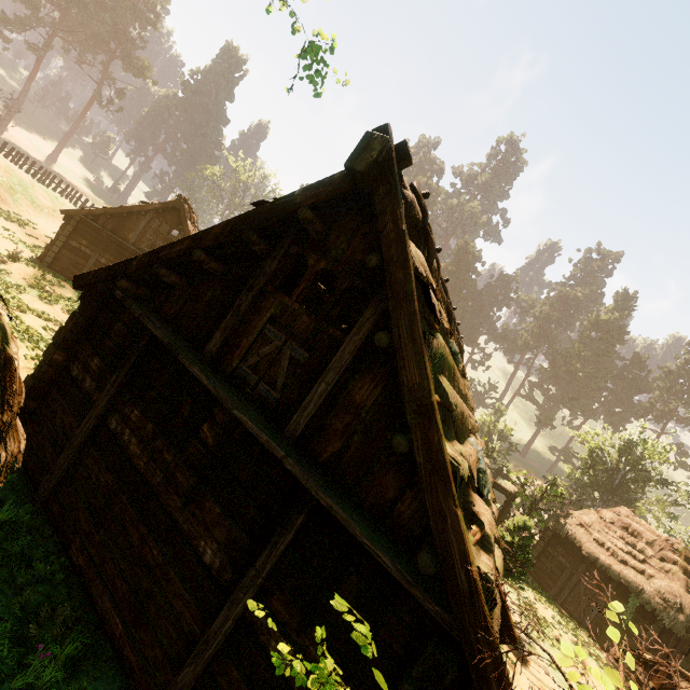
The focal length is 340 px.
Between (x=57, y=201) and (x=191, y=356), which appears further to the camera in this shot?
(x=57, y=201)

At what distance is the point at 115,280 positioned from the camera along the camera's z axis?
20.9 ft

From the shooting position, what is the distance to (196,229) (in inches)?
1126

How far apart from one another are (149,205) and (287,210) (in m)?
20.5

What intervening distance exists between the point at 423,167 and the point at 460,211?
733 inches

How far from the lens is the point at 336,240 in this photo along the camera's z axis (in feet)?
17.7

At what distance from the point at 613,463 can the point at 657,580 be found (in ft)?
55.6

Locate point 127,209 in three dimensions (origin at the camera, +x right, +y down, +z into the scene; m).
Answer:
(-13.11, -8.16, 20.81)

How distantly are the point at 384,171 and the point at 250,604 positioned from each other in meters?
4.78

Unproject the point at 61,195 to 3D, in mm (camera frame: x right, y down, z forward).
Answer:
(-28096, -14824, 34250)

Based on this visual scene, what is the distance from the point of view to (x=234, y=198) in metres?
66.5

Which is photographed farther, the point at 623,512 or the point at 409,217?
the point at 623,512

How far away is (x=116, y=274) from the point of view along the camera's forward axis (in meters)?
6.39

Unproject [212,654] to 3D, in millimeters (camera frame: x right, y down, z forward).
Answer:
(-1581, 3710, 4129)

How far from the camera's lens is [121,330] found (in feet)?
20.7

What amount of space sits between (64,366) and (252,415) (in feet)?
15.1

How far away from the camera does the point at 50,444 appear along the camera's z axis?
20.8 feet

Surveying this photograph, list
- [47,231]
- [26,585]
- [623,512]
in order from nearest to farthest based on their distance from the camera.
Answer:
1. [26,585]
2. [623,512]
3. [47,231]

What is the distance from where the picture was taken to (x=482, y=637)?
3080 mm

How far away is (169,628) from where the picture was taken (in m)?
4.51

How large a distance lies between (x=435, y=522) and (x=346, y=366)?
7.01 ft

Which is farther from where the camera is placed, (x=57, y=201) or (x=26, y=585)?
(x=57, y=201)

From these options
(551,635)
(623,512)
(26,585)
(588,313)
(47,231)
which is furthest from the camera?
(588,313)
